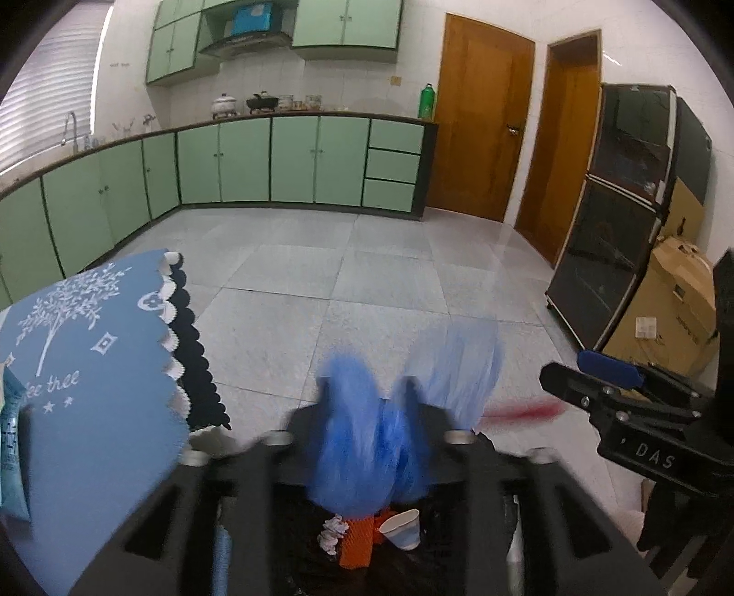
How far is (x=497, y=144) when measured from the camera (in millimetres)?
1990

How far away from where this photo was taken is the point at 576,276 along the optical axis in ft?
3.294

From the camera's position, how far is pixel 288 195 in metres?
1.937

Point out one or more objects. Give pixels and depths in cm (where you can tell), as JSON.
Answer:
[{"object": "blue plastic bag", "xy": [367, 440], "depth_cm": 9.0}, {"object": "blue-clothed worktop", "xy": [92, 349]}]

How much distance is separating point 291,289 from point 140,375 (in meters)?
1.010

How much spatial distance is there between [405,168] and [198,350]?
1.794 metres

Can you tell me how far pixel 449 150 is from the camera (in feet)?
6.821

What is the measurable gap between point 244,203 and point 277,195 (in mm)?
302

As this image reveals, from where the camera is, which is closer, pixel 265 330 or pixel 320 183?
pixel 265 330

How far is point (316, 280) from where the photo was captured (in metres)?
1.206

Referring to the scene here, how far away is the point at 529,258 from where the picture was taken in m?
1.750

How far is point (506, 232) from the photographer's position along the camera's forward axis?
216.5cm

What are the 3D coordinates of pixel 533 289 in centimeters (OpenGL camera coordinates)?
(92.9, 12.4, -137.3)

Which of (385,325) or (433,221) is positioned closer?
(385,325)

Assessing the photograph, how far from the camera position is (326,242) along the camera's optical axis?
153.1 cm

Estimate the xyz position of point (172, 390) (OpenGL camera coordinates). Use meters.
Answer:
(-0.129, -0.052, -0.148)

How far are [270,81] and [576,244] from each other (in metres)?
2.599

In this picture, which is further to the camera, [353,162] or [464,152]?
[464,152]
